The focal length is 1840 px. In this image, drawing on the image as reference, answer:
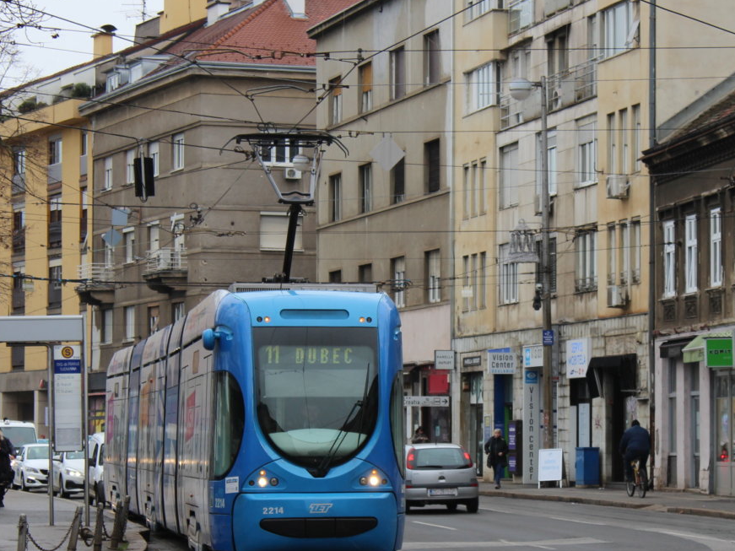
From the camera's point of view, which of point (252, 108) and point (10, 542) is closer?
point (10, 542)

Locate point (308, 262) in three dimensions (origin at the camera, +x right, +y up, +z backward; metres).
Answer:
(-2.38, 0.51, -74.87)

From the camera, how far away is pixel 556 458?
49.5 m

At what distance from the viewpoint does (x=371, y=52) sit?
6638 cm

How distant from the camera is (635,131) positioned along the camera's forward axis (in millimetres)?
48766

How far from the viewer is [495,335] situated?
58.2m

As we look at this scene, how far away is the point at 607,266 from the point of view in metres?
50.6

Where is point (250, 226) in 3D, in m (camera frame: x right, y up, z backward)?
(-4.56, 1.90, -72.40)

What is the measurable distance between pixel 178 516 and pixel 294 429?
491 cm

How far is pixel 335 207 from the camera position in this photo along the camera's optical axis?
70842 millimetres

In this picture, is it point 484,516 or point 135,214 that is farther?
point 135,214

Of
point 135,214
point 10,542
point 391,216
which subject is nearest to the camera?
point 10,542

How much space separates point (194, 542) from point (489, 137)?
37010 millimetres

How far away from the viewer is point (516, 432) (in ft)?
185

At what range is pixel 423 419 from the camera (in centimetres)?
6490

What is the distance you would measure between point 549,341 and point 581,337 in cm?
341

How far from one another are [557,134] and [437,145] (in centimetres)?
911

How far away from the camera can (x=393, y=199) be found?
2579 inches

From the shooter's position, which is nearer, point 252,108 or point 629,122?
point 629,122

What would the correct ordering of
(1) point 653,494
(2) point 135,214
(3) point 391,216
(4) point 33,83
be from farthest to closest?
(2) point 135,214
(3) point 391,216
(1) point 653,494
(4) point 33,83

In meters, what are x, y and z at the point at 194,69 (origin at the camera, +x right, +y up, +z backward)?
(-6.53, 7.79, -70.59)

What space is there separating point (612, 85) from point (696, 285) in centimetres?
692

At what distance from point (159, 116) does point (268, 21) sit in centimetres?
595
